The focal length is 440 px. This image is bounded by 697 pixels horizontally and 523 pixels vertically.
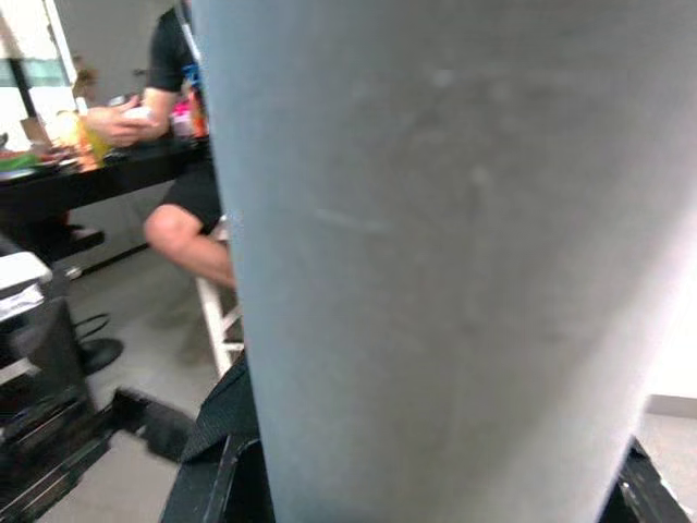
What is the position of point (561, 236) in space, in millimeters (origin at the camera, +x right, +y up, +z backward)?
(21, 2, -44)

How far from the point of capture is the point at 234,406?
72mm

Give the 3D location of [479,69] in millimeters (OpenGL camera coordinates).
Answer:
(12, 18, -40)

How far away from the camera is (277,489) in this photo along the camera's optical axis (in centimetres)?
6.2

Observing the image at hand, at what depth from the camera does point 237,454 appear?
0.209 feet

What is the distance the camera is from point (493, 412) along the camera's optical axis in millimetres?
51

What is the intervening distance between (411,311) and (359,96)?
2.2 centimetres

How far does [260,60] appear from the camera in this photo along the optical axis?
0.143ft

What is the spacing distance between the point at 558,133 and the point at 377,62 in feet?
0.06

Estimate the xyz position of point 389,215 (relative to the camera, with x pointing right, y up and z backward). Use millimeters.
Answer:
(4, 5, -44)

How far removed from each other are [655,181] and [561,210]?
1.0cm

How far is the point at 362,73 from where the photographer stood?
0.134ft

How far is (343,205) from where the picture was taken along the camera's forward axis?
4.5cm

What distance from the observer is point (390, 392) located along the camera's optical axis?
5.2 cm

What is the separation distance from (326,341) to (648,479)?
51mm

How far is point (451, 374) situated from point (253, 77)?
0.04 meters

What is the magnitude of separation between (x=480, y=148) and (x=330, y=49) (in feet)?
0.06

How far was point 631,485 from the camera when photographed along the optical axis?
6.2 cm
